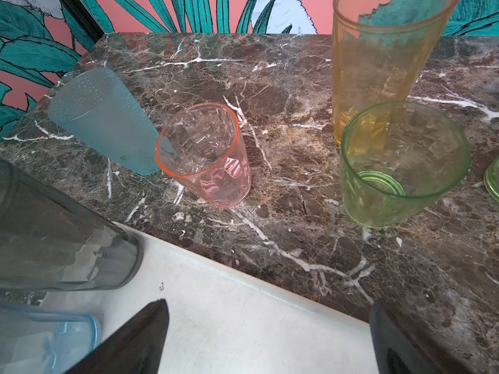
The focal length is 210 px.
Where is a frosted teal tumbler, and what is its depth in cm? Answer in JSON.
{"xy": [96, 109], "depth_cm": 21.3}
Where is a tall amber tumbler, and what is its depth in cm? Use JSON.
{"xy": [385, 36], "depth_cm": 14.5}
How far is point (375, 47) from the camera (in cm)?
15.2
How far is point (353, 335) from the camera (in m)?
0.179
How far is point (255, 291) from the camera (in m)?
0.210
